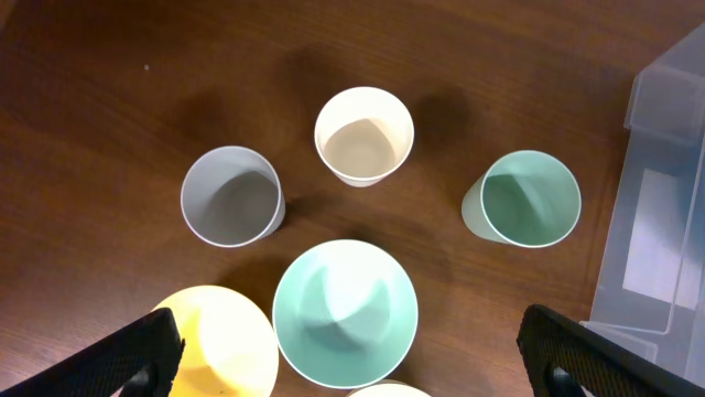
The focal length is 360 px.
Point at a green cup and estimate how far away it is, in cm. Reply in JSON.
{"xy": [346, 308], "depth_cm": 34.0}
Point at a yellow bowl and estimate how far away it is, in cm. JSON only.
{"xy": [228, 365], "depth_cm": 33.1}
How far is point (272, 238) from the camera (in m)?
0.352
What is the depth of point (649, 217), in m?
0.354
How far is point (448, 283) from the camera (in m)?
0.346
